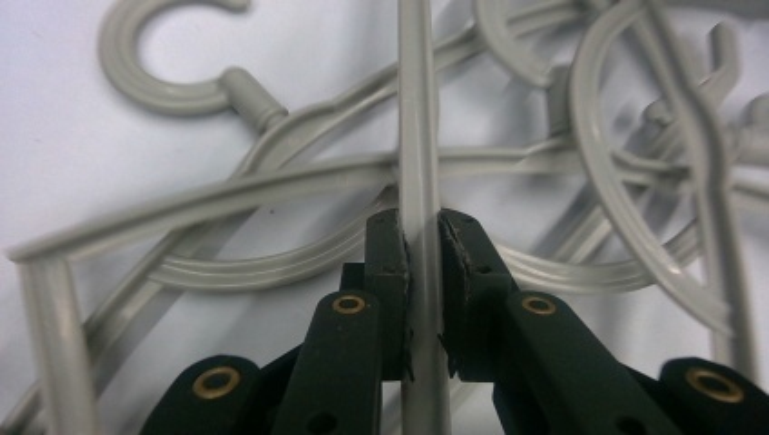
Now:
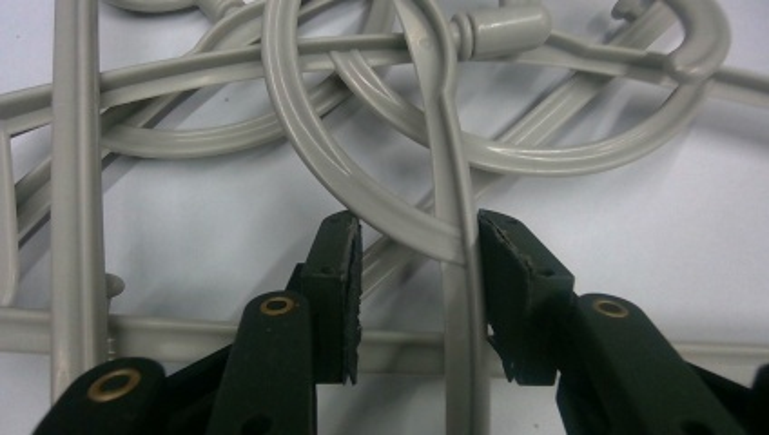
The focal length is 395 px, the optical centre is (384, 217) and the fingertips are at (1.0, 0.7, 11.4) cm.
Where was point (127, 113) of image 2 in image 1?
[175, 241]
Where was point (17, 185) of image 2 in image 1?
[85, 325]
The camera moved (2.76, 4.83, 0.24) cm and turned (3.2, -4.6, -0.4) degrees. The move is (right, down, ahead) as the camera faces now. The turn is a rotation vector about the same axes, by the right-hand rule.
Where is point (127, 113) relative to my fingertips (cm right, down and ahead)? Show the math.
In image 1: (175, 241)
Lens distortion: small
With the camera's turn undone = (175, 241) rotated by (-3.2, 4.6, 0.4) degrees = (213, 261)
Shift in y = 261 - 113 = 148 px
Pixels from centre = 261 - 217 = 44 px
Depth = (focal length × move down - pixels from centre × move ahead) / shift = (395 × 4.83 - 44 × 0.24) / 148 = (1907.85 - 10.56) / 148 = 1897.29 / 148 = 12.8 cm
Right of the camera = (x - centre x) × depth / focal length = (127 - 384) × 12.8 / 395 = -8.3 cm
Down from the camera = (y - centre y) × depth / focal length = (113 - 217) × 12.8 / 395 = -3.4 cm
Offset = (right, down, depth) - fingertips = (-8.3, -3.4, 12.8) - (1.0, 0.7, 11.4) = (-9.3, -4.1, 1.4) cm
Between the fingers? no
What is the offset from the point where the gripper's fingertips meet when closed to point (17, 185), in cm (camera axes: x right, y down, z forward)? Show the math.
In image 1: (85, 325)
Lens distortion: small
With the camera's turn undone = (85, 325) rotated by (-3.2, 4.6, 0.4) degrees = (127, 341)
Shift in y = 341 - 185 = 156 px
Pixels from centre = 341 - 217 = 124 px
Depth = (focal length × move down - pixels from centre × move ahead) / shift = (395 × 4.83 - 124 × 0.24) / 156 = (1907.85 - 29.76) / 156 = 1878.09 / 156 = 12.0 cm
Right of the camera ≈ -11.3 cm
Down from the camera ≈ -1.0 cm
Offset = (right, down, depth) - fingertips = (-11.3, -1.0, 12.0) - (1.0, 0.7, 11.4) = (-12.3, -1.7, 0.6) cm
Between the fingers? no
